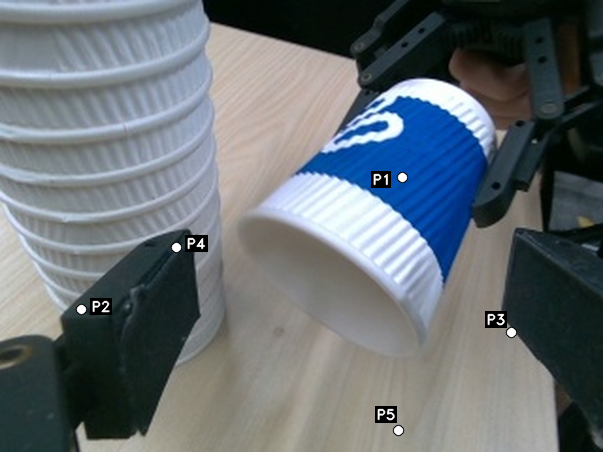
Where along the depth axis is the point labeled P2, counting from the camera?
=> ~0.07m
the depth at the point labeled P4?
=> ~0.09m
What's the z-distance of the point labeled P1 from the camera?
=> ~0.13m
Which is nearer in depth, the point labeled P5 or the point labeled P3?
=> the point labeled P5
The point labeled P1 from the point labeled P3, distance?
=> ~0.17m
